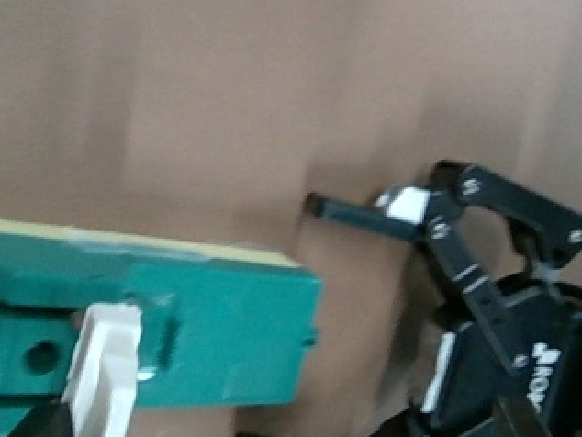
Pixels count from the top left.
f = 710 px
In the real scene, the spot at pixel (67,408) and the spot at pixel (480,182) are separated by 161 millimeters, point to point.
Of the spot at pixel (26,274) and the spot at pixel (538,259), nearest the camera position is the spot at pixel (26,274).
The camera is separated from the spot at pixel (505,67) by 298 millimeters.
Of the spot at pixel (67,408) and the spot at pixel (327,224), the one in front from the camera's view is the spot at pixel (67,408).
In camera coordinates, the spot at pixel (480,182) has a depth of 254 millimeters.
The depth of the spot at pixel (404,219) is 253 millimeters.
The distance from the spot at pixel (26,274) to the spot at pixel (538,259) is 185 millimeters.
